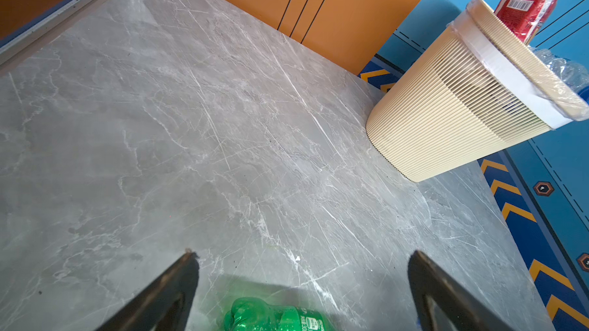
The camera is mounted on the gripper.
When the gripper slides sideways to push the bottle near [254, 320], which side of the gripper trails, left or right, from the camera's view? Return JSON.
Answer:
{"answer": "right"}
If the gripper's lateral error is its position minus the bottle near [254, 320]'s, with leftward positive in the camera view, is that error negative or positive? Return JSON.
Answer:
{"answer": "negative"}
